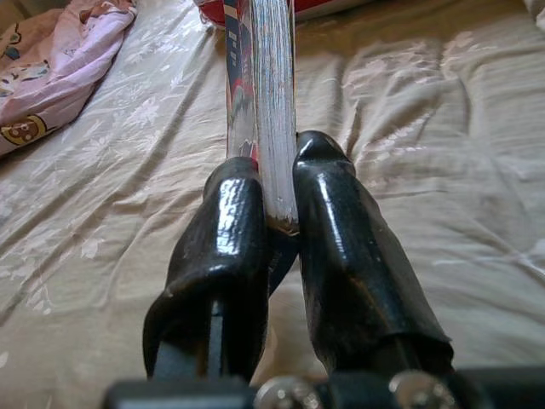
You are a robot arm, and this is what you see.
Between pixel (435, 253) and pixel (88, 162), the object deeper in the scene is pixel (88, 162).
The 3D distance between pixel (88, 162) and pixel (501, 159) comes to 0.612 m.
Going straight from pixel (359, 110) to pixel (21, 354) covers 0.497 m.
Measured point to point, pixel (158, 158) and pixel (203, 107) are 0.122 m apart.
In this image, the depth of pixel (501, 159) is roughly 0.330 m.
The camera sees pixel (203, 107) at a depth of 0.583 m.
